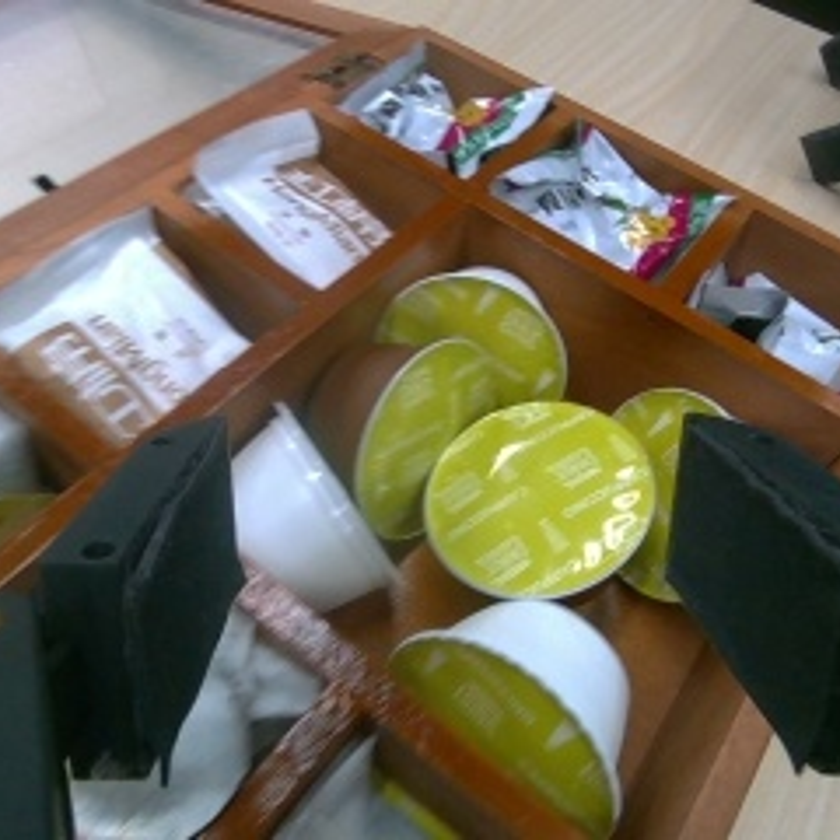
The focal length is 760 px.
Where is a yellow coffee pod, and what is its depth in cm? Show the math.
Pixel: (537, 498)
Edges: (425, 500), (652, 500)
Size in the image = 652 - 425 = 227 px
Real size ~ 5.3 cm
Distance = focal length * real size / size in the image = 760 * 5.3 / 227 = 17.7 cm
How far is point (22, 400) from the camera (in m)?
0.161
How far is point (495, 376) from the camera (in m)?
0.207
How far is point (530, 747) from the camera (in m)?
0.141
